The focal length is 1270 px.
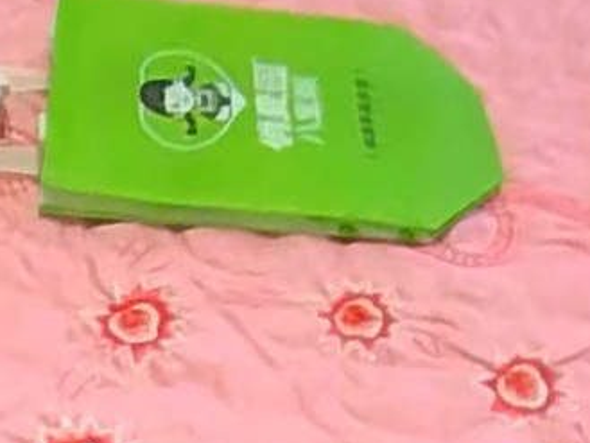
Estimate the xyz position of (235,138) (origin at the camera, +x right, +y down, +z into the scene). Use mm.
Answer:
(-41, -57, 890)

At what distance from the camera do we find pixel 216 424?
72.0 centimetres

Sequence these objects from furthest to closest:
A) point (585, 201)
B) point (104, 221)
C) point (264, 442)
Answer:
point (585, 201)
point (104, 221)
point (264, 442)

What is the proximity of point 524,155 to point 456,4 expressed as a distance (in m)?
0.211

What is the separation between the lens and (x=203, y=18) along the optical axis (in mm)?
959

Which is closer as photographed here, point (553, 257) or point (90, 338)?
point (90, 338)

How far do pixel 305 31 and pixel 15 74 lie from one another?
0.221 metres

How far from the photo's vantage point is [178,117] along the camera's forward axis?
2.958 ft

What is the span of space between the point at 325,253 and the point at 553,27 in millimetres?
400

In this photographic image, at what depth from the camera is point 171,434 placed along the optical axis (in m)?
0.706

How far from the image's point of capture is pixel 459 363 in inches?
30.98

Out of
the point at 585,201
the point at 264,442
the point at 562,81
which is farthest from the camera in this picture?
the point at 562,81

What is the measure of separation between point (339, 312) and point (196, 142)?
169 mm

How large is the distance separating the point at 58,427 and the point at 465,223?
13.30 inches

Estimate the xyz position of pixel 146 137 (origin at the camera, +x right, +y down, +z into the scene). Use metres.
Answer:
(-0.103, -0.059, 0.884)

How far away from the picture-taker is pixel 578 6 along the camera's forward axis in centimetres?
117.3

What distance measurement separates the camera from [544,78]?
3.601 feet

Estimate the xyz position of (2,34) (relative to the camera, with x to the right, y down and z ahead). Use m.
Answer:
(-0.241, -0.154, 1.043)

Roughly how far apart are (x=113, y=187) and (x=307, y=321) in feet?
0.545

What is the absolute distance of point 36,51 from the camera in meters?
1.017

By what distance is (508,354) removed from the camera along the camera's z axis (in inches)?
31.34

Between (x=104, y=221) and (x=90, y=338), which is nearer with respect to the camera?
(x=90, y=338)

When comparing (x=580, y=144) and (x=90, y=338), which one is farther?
(x=580, y=144)
